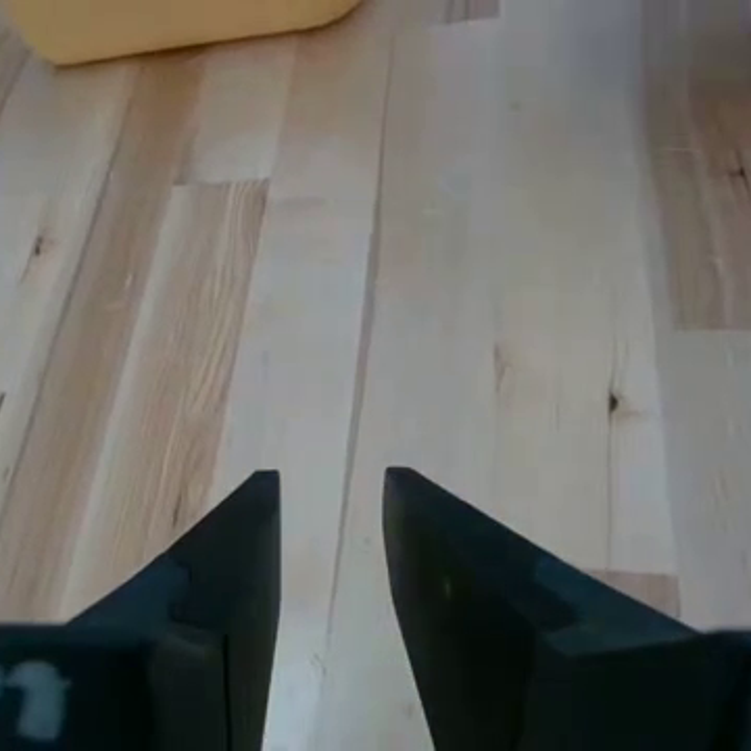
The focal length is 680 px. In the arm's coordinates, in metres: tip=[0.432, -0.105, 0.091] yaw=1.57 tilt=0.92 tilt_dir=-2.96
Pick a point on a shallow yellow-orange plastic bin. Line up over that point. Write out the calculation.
Shallow yellow-orange plastic bin: at (74, 30)
Where the gripper would land: (392, 622)
Gap right in the image ≈ -0.124 m
Gap up in the image ≈ 0.273 m
Image right, in the arm's axes = (cos(yaw), sin(yaw)) = (cos(1.57), sin(1.57)) = (0.001, 1.000)
Image up, in the arm's axes = (-sin(yaw), cos(yaw)) = (-1.000, 0.001)
Move = gap right × image right + gap up × image up = -0.124 × (0.001, 1.000) + 0.273 × (-1.000, 0.001) = (-0.273, -0.124) m
Target = tip + move = (0.432, -0.105) + (-0.273, -0.124) = (0.159, -0.229) m
Distance to move = √((-0.273)² + (-0.124)²) = 0.300 m
Already lined up (within 0.02 m)? 0.300 ≥ 0.02, so no
